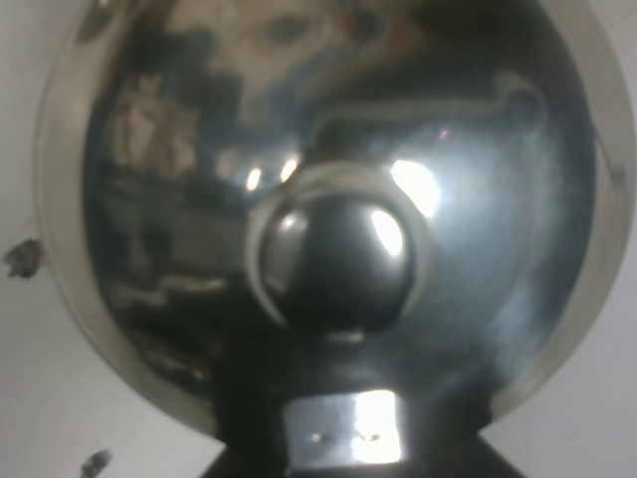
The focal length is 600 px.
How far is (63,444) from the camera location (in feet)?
0.64

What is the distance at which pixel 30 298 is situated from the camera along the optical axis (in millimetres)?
164

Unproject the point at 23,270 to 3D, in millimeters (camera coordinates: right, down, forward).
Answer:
(-77, 8, 160)

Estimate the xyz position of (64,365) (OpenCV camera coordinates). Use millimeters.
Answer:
(-76, 37, 181)

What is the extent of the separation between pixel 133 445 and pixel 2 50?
0.459 feet

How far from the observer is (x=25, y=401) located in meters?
0.18

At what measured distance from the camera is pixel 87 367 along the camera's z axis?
188 mm

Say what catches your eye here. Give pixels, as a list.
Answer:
- teapot (338,199)

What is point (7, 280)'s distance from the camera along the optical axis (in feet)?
0.52

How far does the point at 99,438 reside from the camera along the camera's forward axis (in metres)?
0.20

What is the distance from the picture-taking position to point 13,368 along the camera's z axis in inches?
6.64

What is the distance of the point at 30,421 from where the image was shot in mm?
181
